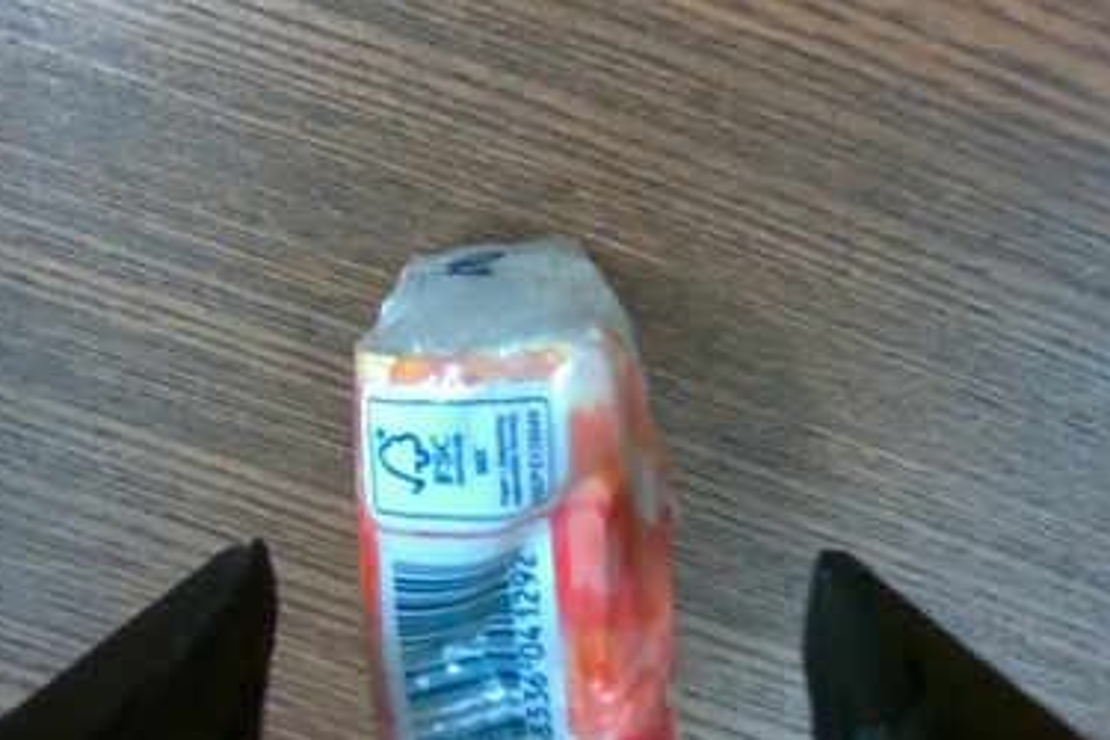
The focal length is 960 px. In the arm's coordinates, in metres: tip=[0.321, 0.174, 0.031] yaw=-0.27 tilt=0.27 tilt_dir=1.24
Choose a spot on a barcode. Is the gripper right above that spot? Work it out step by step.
Barcode: at (454, 667)
Spot straight below the gripper: (535, 596)
Offset right in the picture: about -0.007 m
Offset up in the picture: about -0.001 m
Picture right, in the arm's axes = (cos(yaw), sin(yaw)) = (cos(-0.27), sin(-0.27)) = (0.964, -0.267)
Picture up, in the arm's axes = (-sin(yaw), cos(yaw)) = (0.267, 0.964)
Move = offset right * picture right + offset up * picture up = -0.007 * (0.964, -0.267) + (-0.001) * (0.267, 0.964) = (-0.007, 0.001) m
Target = tip + move = (0.321, 0.174) + (-0.007, 0.001) = (0.314, 0.175) m
Length of the move = sqrt((-0.007)^2 + 0.001^2) = 0.007 m
Lined up (within 0.02 m)? 0.007 < 0.02, so yes
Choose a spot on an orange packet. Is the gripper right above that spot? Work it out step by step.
Orange packet: at (501, 451)
Spot straight below the gripper: (535, 596)
Offset right in the picture: about -0.003 m
Offset up in the picture: about 0.019 m
Picture right, in the arm's axes = (cos(yaw), sin(yaw)) = (cos(-0.27), sin(-0.27)) = (0.964, -0.267)
Picture up, in the arm's axes = (-sin(yaw), cos(yaw)) = (0.267, 0.964)
Move = offset right * picture right + offset up * picture up = -0.003 * (0.964, -0.267) + 0.019 * (0.267, 0.964) = (0.002, 0.019) m
Target = tip + move = (0.321, 0.174) + (0.002, 0.019) = (0.323, 0.193) m
Length of the move = sqrt(0.002^2 + 0.019^2) = 0.019 m
Lined up (within 0.02 m)? 0.019 < 0.02, so yes
